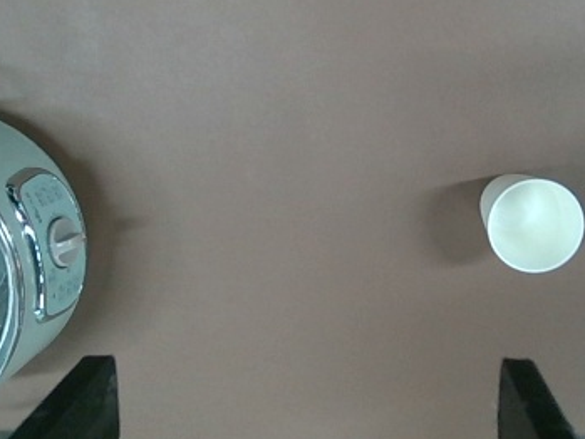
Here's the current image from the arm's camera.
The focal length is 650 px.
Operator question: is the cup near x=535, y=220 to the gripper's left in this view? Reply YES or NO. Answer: NO
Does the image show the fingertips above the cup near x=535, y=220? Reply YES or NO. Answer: NO
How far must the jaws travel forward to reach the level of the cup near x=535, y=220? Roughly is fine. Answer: around 37 centimetres
